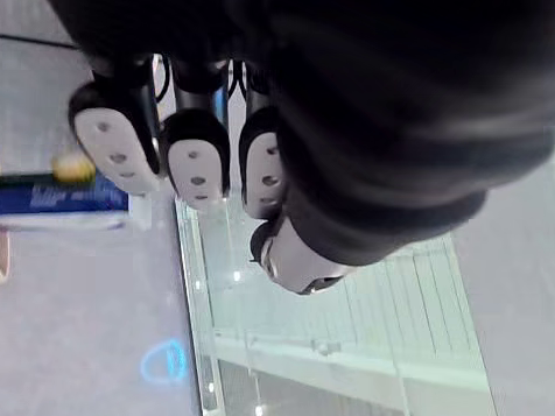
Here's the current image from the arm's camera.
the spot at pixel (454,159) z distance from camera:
6.3 centimetres.
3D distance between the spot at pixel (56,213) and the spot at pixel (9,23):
38.2 centimetres.
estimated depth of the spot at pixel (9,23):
38.8 centimetres.
